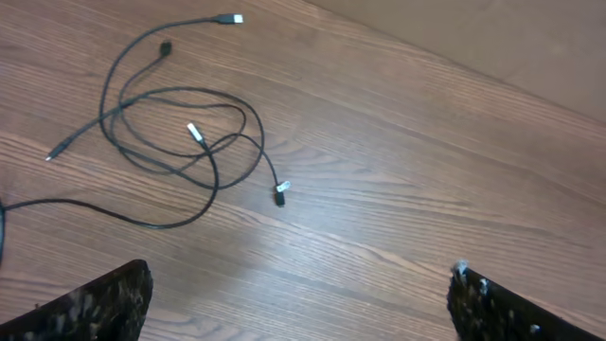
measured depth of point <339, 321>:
456 mm
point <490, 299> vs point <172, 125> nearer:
point <490, 299>
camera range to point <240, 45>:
505 mm
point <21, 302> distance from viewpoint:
388 mm
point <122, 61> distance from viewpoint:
465 mm
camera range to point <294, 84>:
510 mm
